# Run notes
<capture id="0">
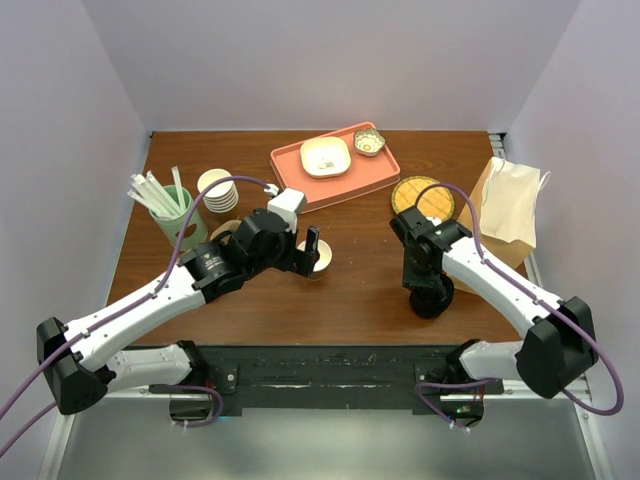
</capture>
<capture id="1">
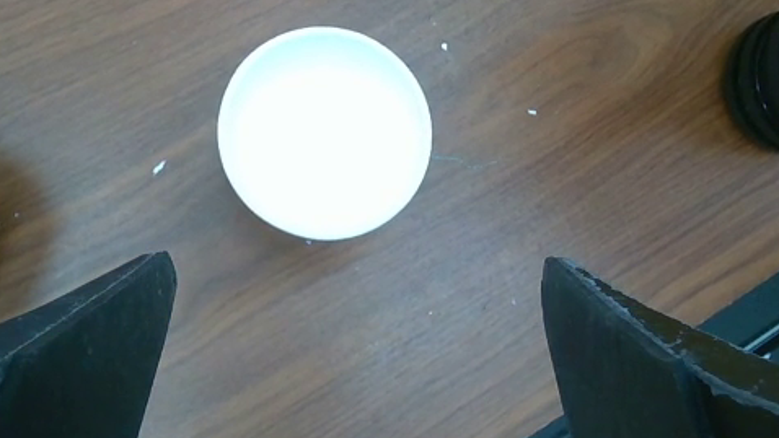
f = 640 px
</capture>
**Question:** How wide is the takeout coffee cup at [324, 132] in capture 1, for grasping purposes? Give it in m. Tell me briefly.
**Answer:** The takeout coffee cup at [324, 132] in capture 1 has a width of 0.089 m.

